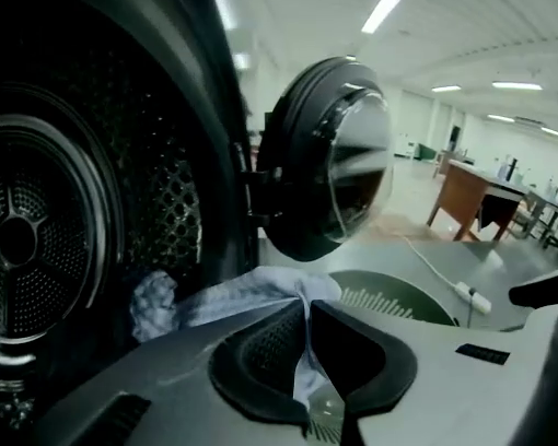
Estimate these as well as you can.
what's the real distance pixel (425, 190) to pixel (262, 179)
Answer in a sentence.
Measured point to point, pixel (425, 190) and pixel (262, 179) are 330.6 cm apart.

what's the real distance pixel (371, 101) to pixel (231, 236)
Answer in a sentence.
Measured point to point, pixel (371, 101) and pixel (231, 236) are 33.8 cm apart.

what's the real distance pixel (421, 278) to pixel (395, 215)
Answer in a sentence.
Measured point to point, pixel (421, 278) and pixel (395, 215) are 99.5 cm apart.

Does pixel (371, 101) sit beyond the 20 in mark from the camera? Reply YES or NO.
NO

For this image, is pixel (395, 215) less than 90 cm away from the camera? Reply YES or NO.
NO

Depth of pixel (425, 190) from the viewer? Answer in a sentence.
The estimated depth of pixel (425, 190) from the camera is 221.8 cm.

